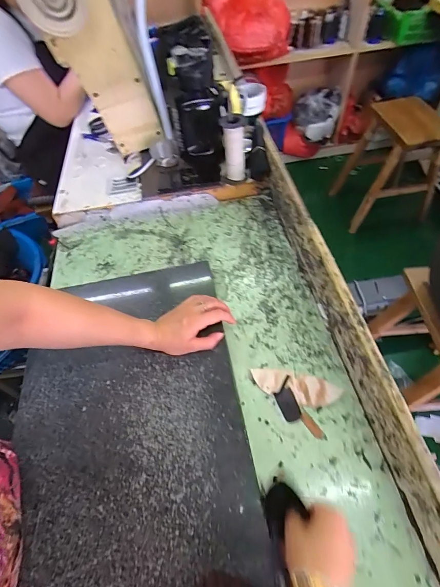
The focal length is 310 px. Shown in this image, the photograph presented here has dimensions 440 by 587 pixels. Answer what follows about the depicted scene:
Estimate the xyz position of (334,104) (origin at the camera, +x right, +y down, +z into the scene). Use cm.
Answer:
(73.0, -120.8, 197.7)

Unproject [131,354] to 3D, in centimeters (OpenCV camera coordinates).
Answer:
(-14.7, 10.2, 51.5)

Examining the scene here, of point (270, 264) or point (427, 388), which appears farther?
point (427, 388)

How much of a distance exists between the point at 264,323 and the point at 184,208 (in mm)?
373

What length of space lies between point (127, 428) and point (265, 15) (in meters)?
2.06

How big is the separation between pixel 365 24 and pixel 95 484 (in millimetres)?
2402

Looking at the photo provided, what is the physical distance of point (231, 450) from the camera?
421 millimetres

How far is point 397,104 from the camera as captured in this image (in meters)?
1.56

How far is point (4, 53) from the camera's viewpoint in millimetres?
908

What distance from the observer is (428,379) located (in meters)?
0.81

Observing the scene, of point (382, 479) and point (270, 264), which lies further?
point (270, 264)

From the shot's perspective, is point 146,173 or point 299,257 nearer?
point 299,257

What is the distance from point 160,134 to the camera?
826 millimetres

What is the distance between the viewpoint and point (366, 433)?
447 mm

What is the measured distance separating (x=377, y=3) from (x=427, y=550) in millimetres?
2741

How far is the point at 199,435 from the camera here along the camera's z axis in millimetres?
434

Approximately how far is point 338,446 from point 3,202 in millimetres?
2295

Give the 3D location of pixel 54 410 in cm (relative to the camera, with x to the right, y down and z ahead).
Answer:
(-25.3, 17.8, 47.2)

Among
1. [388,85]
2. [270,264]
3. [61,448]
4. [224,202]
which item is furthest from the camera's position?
[388,85]

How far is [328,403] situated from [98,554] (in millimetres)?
357

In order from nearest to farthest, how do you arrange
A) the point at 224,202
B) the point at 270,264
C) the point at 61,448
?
the point at 61,448
the point at 270,264
the point at 224,202

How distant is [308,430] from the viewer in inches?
17.88

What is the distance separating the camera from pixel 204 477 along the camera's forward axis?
1.329ft
